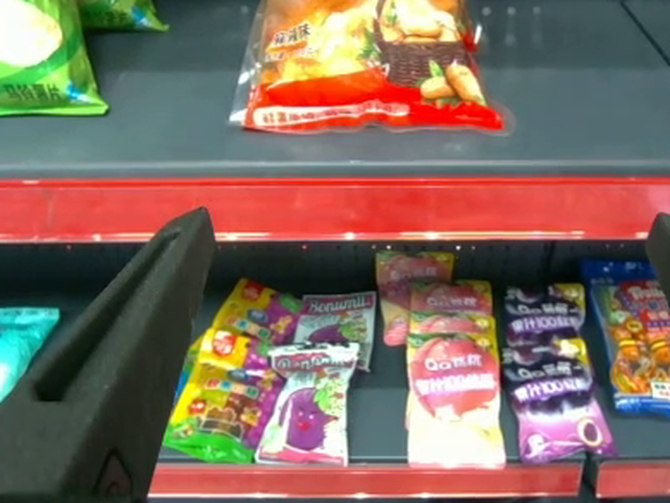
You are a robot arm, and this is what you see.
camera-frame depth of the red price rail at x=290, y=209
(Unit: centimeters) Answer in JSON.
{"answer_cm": 35.5}
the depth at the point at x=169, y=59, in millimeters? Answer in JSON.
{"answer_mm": 484}
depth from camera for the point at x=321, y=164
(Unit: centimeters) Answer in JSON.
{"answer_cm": 35.6}
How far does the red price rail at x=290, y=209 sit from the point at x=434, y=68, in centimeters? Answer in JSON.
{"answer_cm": 13.4}
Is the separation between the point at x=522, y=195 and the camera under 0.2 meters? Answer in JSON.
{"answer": false}
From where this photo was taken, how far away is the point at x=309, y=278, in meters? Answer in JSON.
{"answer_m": 0.835}
